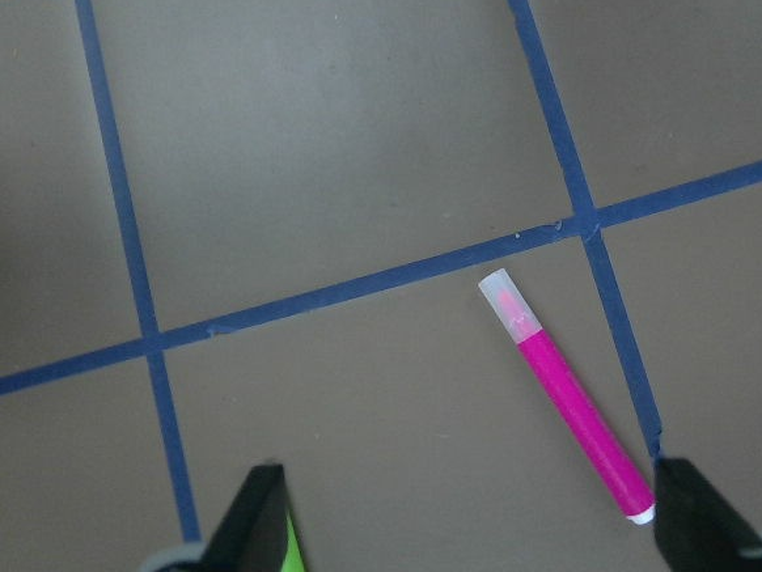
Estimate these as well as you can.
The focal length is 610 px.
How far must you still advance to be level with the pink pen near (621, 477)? About 11.2 cm.
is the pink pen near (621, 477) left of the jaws no
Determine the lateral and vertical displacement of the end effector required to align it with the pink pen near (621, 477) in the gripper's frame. Right: 7.9 cm / down: 5.5 cm.
